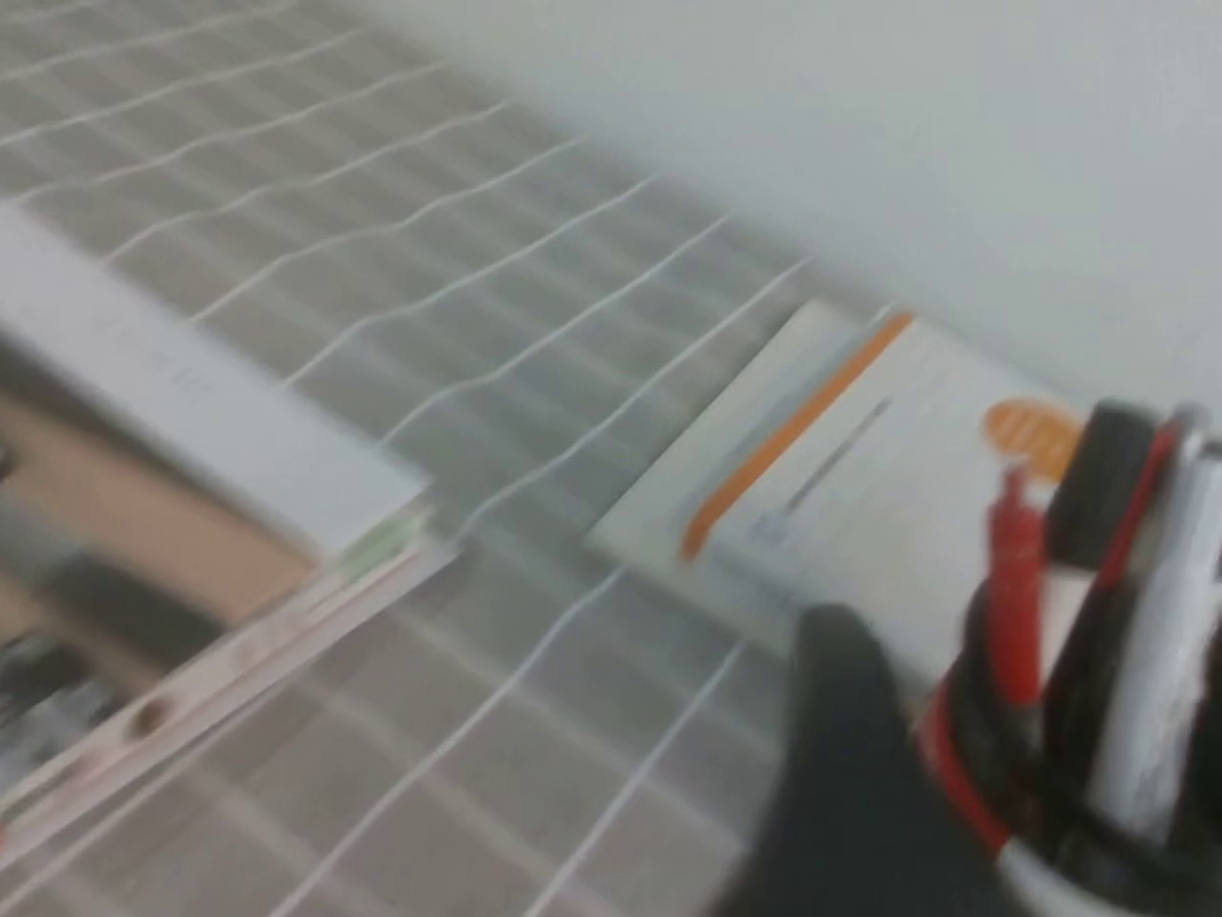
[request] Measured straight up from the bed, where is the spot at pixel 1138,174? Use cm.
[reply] 10.0
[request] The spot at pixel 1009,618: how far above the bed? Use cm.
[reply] 10.4
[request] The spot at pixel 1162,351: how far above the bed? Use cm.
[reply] 3.2
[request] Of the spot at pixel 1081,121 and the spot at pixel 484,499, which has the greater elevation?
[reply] spot at pixel 1081,121
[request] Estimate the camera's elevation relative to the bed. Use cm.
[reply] 28.0
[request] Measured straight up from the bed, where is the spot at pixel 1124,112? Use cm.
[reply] 12.1
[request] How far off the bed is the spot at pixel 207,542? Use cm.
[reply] 2.8
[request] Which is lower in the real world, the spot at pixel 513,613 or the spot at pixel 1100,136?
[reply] spot at pixel 513,613
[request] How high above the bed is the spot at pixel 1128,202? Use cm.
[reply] 8.7
